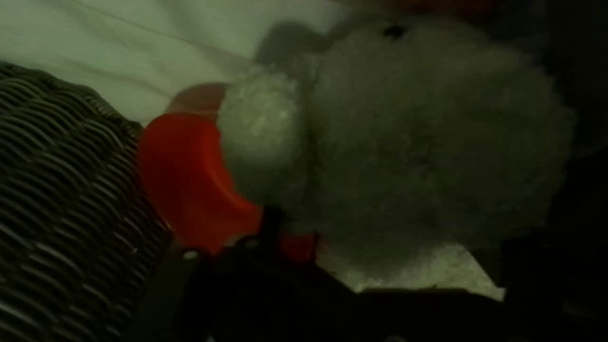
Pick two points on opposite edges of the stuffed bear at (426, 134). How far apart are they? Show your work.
Real span ≈ 10.7 cm
Opposite edges: (225, 164), (574, 113)
Span in pixels = √((574 − 225)² + (164 − 113)²) = 353 px
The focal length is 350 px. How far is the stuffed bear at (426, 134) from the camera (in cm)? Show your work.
Distance = focal length × real span ÷ span in pixels = 350 × 10.7 ÷ 353 = 10.6 cm
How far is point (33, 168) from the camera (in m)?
0.169
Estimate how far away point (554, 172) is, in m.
0.103
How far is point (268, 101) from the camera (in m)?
0.106
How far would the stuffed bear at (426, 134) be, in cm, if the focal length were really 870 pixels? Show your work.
Distance = focal length × real span ÷ span in pixels = 870 × 10.7 ÷ 353 = 26.4 cm
